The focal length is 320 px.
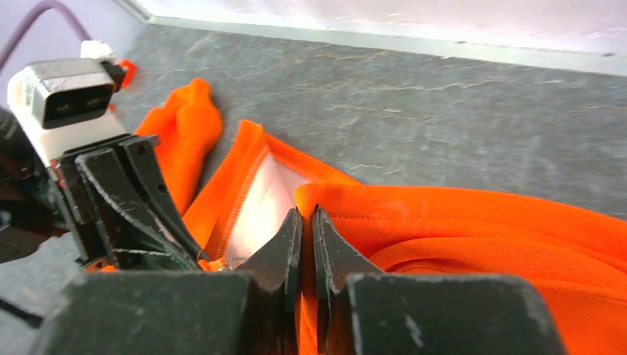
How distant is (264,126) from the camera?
1.237 ft

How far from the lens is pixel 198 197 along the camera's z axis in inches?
14.22

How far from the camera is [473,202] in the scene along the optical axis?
17.1 cm

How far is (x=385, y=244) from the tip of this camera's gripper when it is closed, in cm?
4.5

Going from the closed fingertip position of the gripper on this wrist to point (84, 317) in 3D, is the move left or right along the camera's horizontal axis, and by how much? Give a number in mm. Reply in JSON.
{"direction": "left", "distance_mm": 21}

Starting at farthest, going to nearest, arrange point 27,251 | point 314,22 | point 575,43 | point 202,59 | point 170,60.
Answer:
point 170,60 > point 202,59 > point 314,22 > point 27,251 > point 575,43

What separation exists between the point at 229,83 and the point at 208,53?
0.111 meters

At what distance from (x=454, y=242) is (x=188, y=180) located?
316mm

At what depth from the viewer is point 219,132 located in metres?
0.414

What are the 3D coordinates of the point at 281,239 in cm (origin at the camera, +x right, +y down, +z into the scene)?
(-1.0, 2.0, 10.3)

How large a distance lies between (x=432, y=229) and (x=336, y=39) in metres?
0.281

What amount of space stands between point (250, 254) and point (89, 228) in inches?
5.06

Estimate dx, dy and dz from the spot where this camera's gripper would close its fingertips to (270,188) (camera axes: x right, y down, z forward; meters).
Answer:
(-0.041, -0.007, 0.175)

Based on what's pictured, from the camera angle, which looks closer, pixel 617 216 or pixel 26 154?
pixel 617 216

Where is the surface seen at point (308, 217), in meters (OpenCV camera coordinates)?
(-0.001, 0.016, 0.134)

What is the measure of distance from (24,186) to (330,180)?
25.4 centimetres

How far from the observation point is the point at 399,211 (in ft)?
0.530

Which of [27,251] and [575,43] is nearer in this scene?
[575,43]

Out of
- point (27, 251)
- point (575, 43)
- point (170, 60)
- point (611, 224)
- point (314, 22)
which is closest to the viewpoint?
point (611, 224)

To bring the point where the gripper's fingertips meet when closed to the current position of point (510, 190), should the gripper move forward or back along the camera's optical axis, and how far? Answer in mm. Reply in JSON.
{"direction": "forward", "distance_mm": 68}

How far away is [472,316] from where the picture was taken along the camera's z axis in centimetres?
3.2

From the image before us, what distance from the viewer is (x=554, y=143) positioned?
0.214m

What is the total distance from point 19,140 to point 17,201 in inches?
2.19

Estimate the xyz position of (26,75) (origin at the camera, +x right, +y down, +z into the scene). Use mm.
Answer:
(-168, -61, 187)

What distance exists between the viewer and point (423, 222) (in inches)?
6.46

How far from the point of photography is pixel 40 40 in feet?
2.242

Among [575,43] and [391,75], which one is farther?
[391,75]
